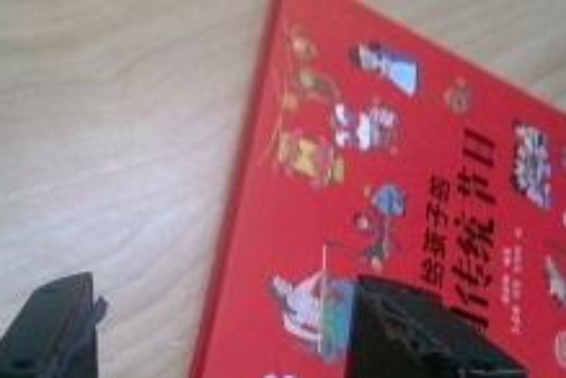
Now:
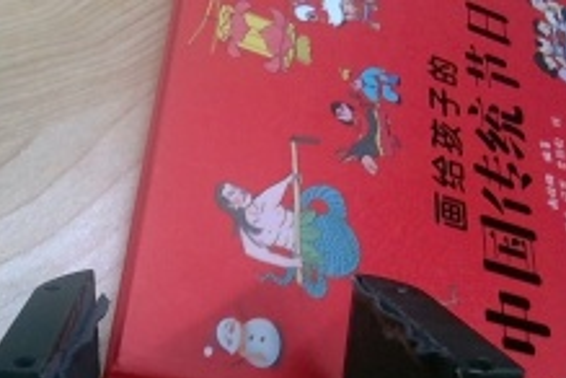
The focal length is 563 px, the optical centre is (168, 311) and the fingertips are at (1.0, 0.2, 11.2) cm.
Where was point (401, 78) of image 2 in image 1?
[408, 195]
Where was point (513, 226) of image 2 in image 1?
[473, 315]
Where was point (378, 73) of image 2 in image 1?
[391, 190]
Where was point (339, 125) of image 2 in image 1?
[358, 232]
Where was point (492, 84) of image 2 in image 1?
[474, 200]
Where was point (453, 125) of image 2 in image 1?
[441, 234]
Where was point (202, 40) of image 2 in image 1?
[267, 161]
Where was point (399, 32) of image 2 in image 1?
[411, 155]
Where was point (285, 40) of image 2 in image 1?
[326, 161]
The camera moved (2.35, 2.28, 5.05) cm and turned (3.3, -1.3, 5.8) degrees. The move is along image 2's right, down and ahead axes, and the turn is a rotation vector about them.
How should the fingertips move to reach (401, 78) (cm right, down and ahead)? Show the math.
Match in image 1: (408, 195)
Lens distortion: small
Corrected for the turn = (408, 195) rotated by (-3.3, 1.3, -5.8) degrees = (409, 203)
Parallax in y = 203 - 78 = 125 px
Pixels from centre = 203 - 311 = -108 px
Depth = (focal length × move down - pixels from centre × move ahead) / parallax = (563 × 2.28 - (-108) × 5.05) / 125 = (1283.64 - (-545.4)) / 125 = 1829.04 / 125 = 14.6 cm
Right of the camera = (x - centre x) × depth / focal length = (401 - 168) × 14.6 / 563 = 6.0 cm
Down from the camera = (y - centre y) × depth / focal length = (78 - 311) × 14.6 / 563 = -6.0 cm
From the fingertips = (right, down, depth) - fingertips = (6.0, -6.0, 14.6) - (1.0, 0.2, 11.2) = (5.0, -6.2, 3.4) cm
Is that point where the fingertips would close? no
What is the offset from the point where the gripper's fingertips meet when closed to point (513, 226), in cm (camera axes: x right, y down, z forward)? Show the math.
Match in image 1: (473, 315)
Lens distortion: small
Corrected for the turn = (473, 315) rotated by (-3.3, 1.3, -5.8) degrees = (490, 316)
Parallax in y = 316 - 226 = 90 px
Pixels from centre = 316 - 311 = 5 px
Depth = (focal length × move down - pixels from centre × move ahead) / parallax = (563 × 2.28 - 5 × 5.05) / 90 = (1283.64 - 25.25) / 90 = 1258.39 / 90 = 14.0 cm
Right of the camera = (x - centre x) × depth / focal length = (513 - 168) × 14.0 / 563 = 8.6 cm
Down from the camera = (y - centre y) × depth / focal length = (226 - 311) × 14.0 / 563 = -2.1 cm
From the fingertips = (right, down, depth) - fingertips = (8.6, -2.1, 14.0) - (1.0, 0.2, 11.2) = (7.6, -2.3, 2.8) cm
Is that point where the fingertips would close? no
